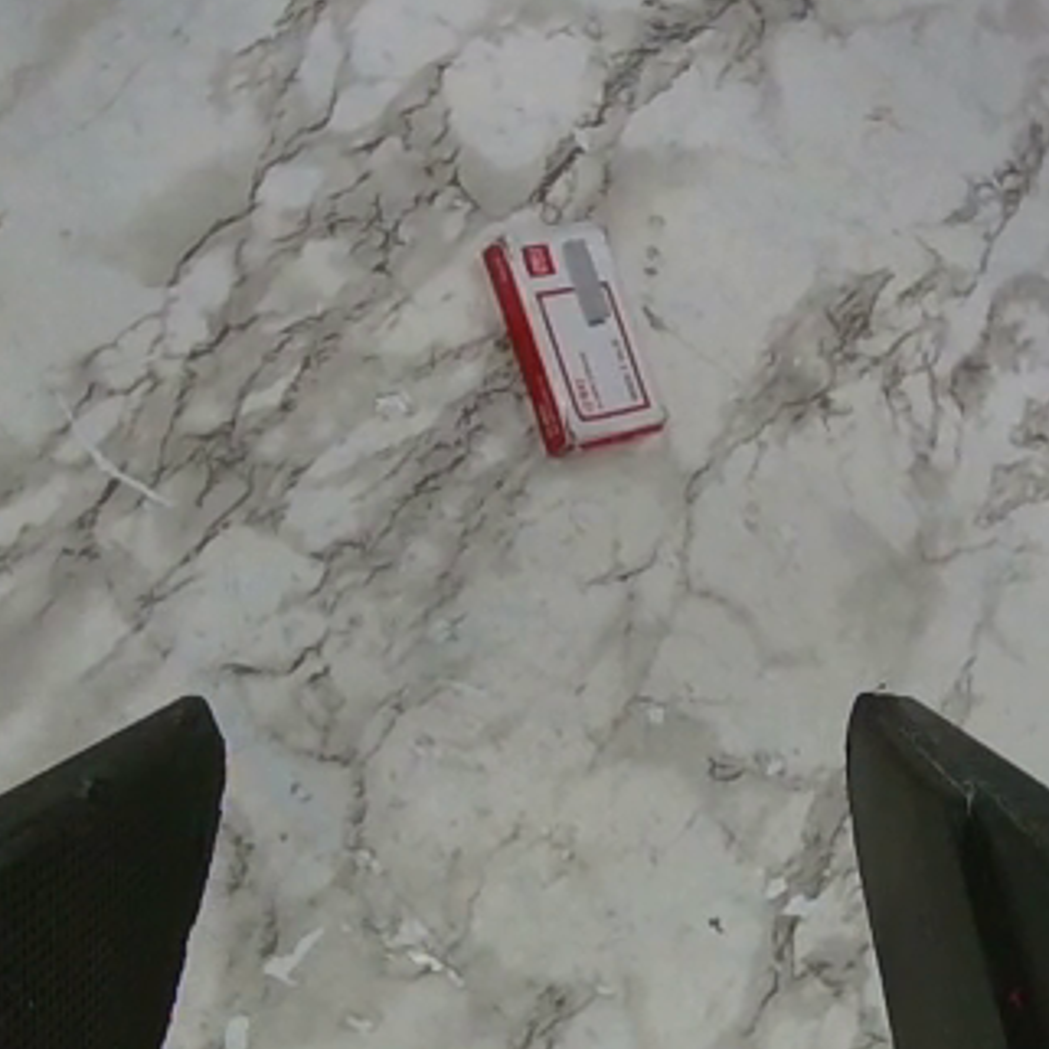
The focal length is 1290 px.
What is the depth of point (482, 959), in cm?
35.7
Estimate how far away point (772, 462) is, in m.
0.44
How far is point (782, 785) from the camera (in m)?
0.41
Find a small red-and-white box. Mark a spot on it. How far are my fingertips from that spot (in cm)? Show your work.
Where the fingertips would meet: pixel (534, 725), depth ≈ 14.9 cm
Small red-and-white box: pixel (553, 279), depth ≈ 39.6 cm
Forward = object depth − fingertip depth = 39.6 − 14.9 = 24.7 cm
Right of the fingertips ≈ -0.6 cm
Down from the fingertips ≈ -10.7 cm
Total distance = √(forward² + right² + down²) = √(24.7² + (-0.6)² + (-10.7)²) = 26.9 cm
